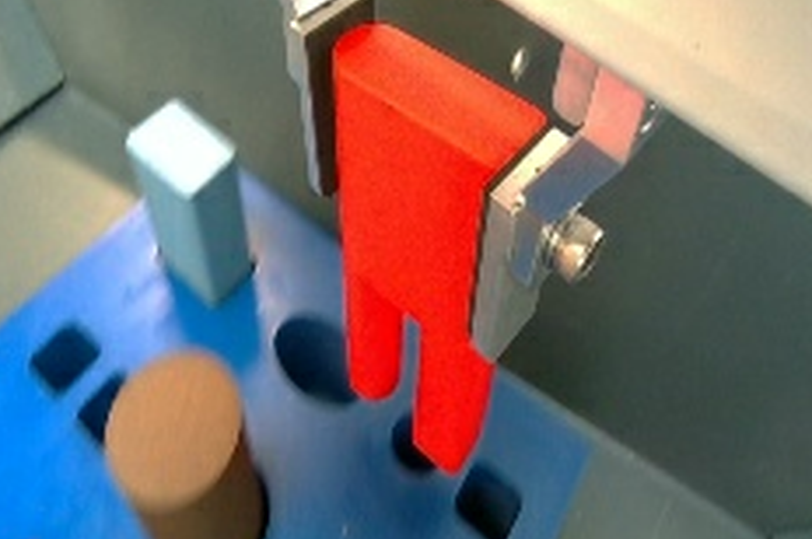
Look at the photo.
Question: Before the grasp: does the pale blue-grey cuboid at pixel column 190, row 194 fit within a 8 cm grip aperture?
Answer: yes

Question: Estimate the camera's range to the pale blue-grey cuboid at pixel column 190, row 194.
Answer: 21.0 cm

